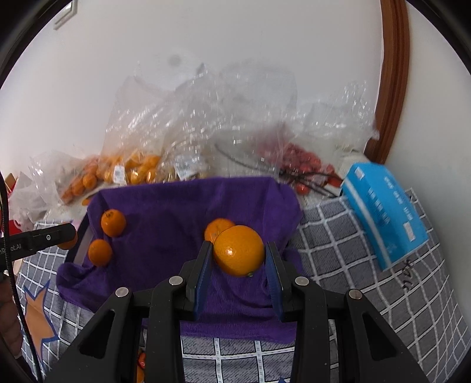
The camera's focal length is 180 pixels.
From the camera's view, which of left or right makes the statement 'the yellow fruit at (239, 250) lies to the ___ of the blue tissue pack at (388, 213)' true?
Left.

Starting at the camera, which would the arm touch after the shorter straight move, the yellow fruit at (239, 250) or the blue tissue pack at (388, 213)?
The yellow fruit.

If you rotated the image a half turn, which side of the blue tissue pack at (388, 213) would the yellow fruit at (239, 250) be on, right or left?
Right.

